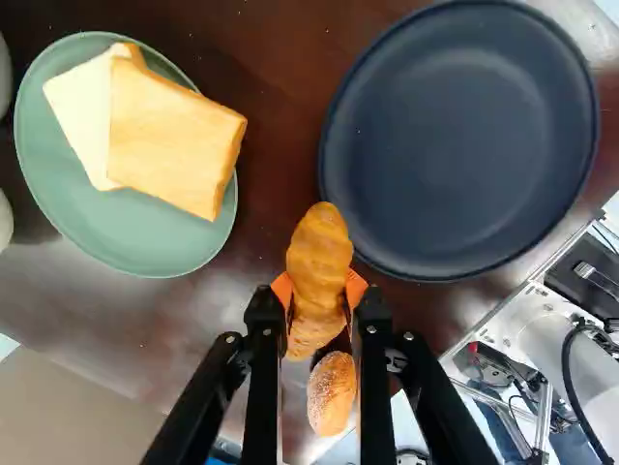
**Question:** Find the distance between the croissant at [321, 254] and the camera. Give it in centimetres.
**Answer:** 16 centimetres

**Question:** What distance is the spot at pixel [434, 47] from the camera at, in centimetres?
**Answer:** 19 centimetres

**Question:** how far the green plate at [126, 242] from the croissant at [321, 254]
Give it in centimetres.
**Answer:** 28 centimetres

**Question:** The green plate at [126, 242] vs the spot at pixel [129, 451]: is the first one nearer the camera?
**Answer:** yes

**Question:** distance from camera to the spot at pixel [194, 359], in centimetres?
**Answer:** 38 centimetres

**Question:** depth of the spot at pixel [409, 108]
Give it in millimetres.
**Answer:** 214 millimetres

